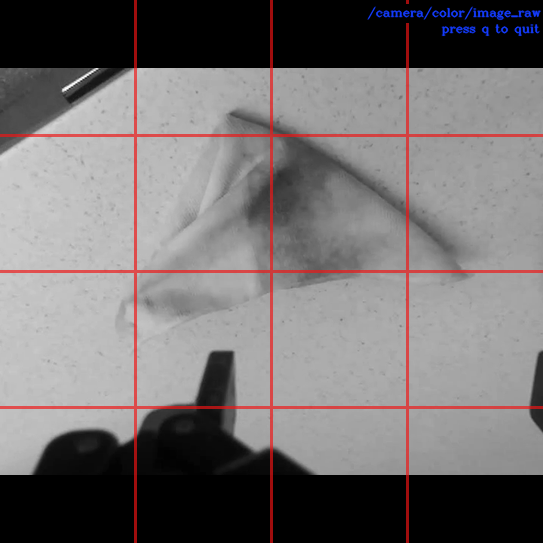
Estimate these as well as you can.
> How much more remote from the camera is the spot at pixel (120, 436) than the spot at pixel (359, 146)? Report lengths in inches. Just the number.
6.9
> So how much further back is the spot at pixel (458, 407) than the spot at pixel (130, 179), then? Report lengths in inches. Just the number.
5.4
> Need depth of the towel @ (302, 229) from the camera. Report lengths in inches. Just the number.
15.8
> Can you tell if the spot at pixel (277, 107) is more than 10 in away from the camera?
yes
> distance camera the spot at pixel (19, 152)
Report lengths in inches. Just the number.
15.1
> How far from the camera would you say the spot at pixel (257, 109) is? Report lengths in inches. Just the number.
14.5
